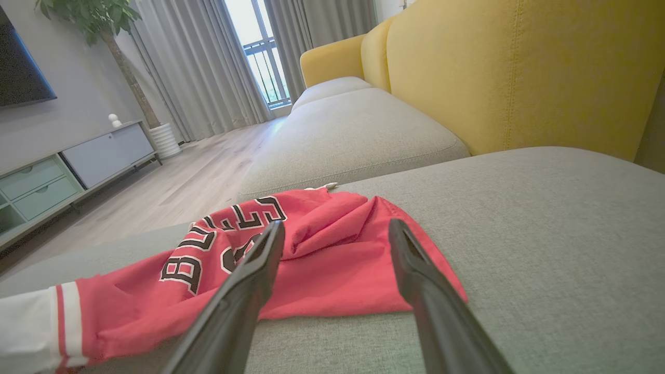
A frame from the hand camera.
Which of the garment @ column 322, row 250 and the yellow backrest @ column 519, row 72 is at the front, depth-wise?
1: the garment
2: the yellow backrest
1
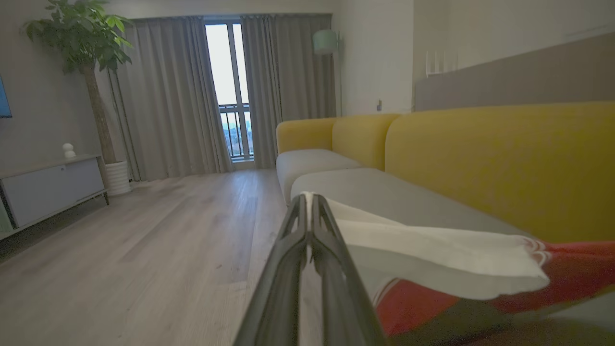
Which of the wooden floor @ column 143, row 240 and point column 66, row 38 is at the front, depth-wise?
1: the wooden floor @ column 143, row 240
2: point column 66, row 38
1
